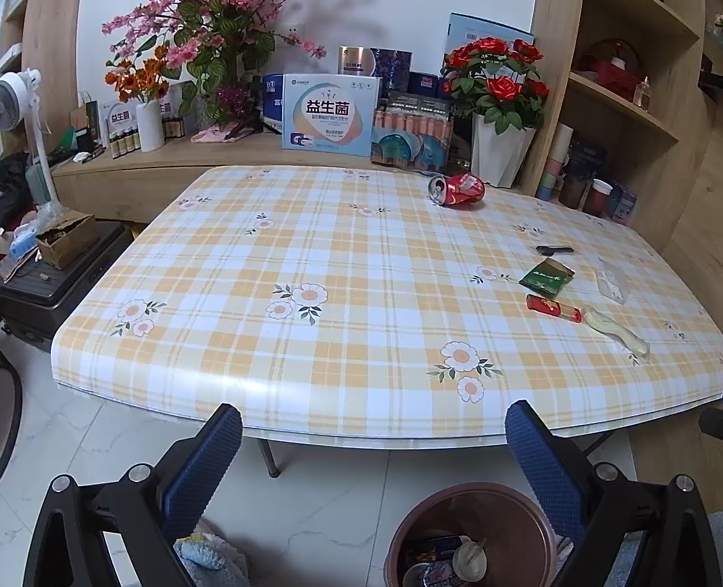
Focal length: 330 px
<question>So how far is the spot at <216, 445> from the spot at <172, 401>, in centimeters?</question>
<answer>They're about 22.1cm apart.</answer>
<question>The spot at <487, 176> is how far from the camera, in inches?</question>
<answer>About 31.4in from the camera.</answer>
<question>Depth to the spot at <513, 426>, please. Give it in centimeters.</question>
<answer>Depth: 9.8cm.</answer>
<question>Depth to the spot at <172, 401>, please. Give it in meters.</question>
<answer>Its depth is about 0.254m.</answer>
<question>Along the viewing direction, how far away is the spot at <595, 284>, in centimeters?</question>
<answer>It's roughly 44.6cm from the lens.</answer>
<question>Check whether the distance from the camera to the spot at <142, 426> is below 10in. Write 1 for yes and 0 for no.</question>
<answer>0</answer>
